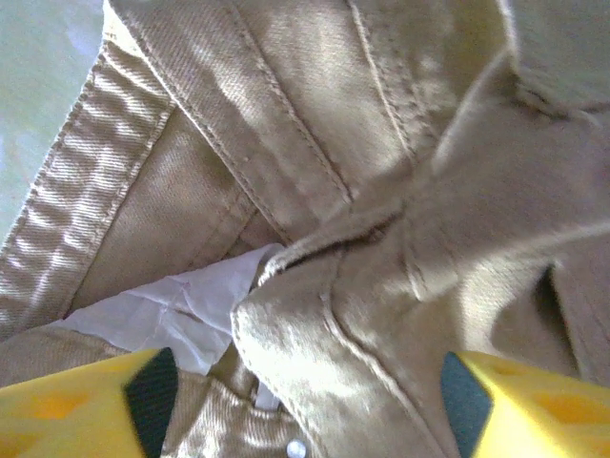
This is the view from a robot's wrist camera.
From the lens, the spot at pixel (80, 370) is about 7.7 centimetres away.
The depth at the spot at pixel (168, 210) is 15.3 centimetres.
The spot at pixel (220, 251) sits 15.6 centimetres from the camera.
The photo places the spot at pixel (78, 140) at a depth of 14.7 centimetres.
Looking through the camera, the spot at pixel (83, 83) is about 14.5 centimetres away.
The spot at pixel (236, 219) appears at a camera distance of 15.4 centimetres.
